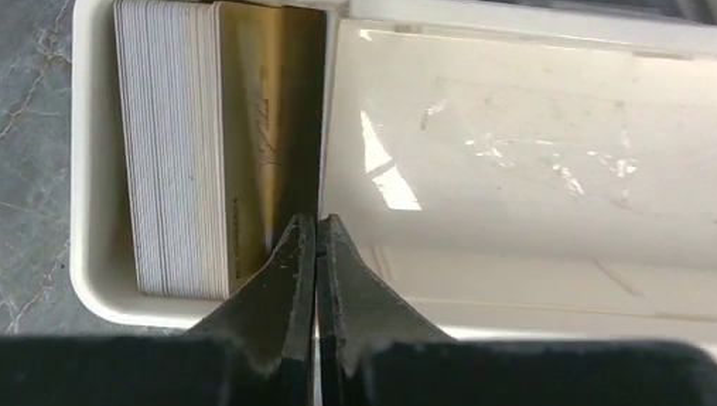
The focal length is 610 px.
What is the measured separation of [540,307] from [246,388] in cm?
19.0

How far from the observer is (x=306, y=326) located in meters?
0.084

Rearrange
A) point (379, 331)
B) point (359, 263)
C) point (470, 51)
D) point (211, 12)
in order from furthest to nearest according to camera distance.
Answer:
point (470, 51)
point (211, 12)
point (359, 263)
point (379, 331)

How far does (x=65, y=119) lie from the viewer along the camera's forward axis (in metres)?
0.213

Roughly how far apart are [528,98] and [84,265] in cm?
15.8

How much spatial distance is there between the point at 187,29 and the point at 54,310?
139 mm

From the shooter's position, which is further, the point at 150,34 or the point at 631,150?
the point at 631,150

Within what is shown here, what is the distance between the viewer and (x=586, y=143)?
0.751ft

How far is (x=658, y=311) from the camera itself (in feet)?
0.715

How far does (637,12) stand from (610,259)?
9.3 centimetres

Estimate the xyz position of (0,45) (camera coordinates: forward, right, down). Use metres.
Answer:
(0.205, -0.126, -0.055)

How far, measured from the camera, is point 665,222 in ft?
0.788

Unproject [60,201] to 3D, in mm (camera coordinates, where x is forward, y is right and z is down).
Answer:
(221, -111, 0)

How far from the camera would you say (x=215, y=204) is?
0.168 meters

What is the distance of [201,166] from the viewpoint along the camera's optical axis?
0.541 ft

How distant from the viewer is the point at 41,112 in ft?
0.696

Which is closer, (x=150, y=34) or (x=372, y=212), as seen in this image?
(x=150, y=34)

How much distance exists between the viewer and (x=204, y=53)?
0.508 feet

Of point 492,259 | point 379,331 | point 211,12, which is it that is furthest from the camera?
point 492,259

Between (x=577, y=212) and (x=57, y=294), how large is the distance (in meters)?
0.201

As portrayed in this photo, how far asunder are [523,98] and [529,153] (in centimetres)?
2.1

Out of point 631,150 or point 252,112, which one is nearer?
point 252,112

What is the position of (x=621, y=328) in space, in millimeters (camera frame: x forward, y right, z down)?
(206, 85, 40)
